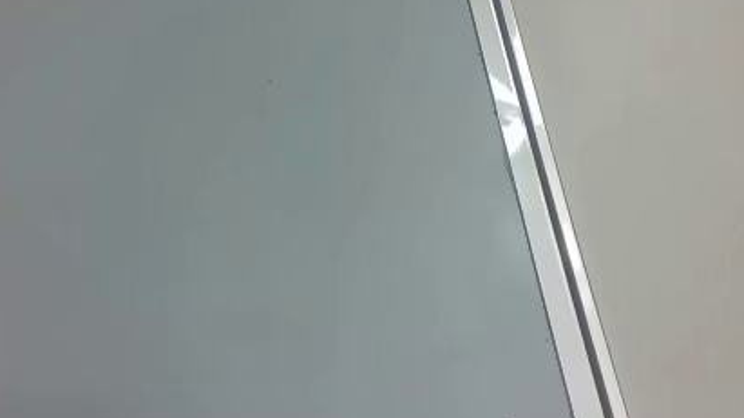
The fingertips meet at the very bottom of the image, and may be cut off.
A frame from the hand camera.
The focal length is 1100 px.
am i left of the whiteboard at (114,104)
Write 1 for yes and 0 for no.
0
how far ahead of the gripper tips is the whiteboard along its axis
~12 inches
